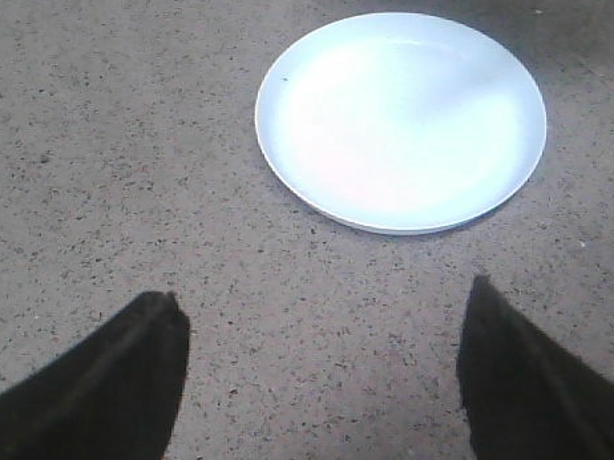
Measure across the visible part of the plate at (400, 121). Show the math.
Actual span: about 18.1 cm
Edges: (255, 123), (545, 123)
Apparent span = 545 - 255 = 290 px
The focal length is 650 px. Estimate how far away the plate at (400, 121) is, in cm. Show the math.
Distance = focal length * actual span / apparent span = 650 * 18.1 / 290 = 40.6 cm
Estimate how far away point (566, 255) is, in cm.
37.1
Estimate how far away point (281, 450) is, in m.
0.31
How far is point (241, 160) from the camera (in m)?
0.42
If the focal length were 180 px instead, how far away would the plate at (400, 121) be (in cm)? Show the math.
Distance = focal length * actual span / apparent span = 180 * 18.1 / 290 = 11.2 cm
